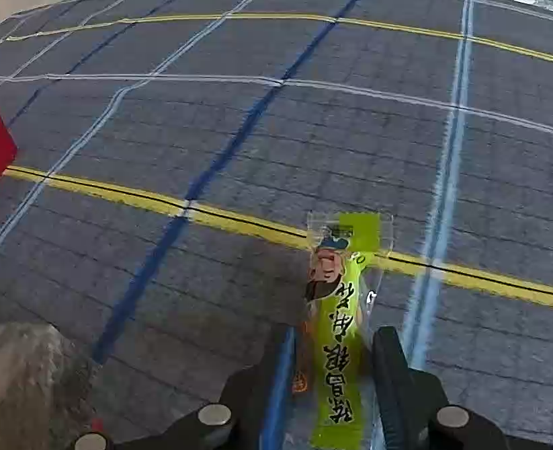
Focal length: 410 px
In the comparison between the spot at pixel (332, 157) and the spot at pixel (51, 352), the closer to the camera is the spot at pixel (51, 352).
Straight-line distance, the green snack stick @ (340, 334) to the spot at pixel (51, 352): 0.085m.
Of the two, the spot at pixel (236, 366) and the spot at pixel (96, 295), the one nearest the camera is the spot at pixel (236, 366).
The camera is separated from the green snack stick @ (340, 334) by 0.117m.
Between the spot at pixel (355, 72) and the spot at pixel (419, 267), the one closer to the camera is the spot at pixel (419, 267).
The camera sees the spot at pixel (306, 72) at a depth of 0.244m.
